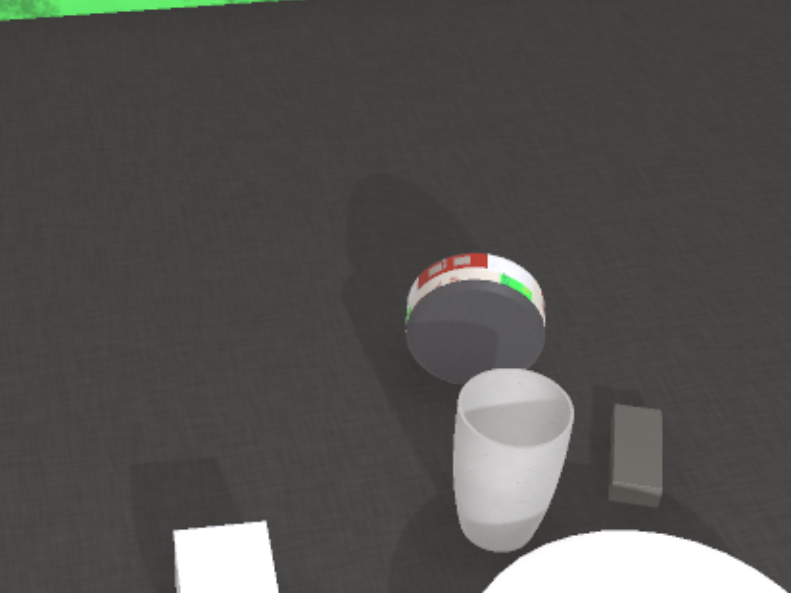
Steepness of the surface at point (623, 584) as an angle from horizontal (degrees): 47
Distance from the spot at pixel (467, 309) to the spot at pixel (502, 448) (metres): 0.141
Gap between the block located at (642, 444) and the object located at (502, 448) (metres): 0.044
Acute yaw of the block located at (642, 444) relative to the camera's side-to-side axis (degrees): 82
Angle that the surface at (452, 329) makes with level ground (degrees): 90
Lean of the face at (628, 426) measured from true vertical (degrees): 90
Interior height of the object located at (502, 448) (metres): 0.085
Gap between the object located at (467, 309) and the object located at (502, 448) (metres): 0.078
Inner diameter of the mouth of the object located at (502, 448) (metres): 0.058
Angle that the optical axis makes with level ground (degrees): 39
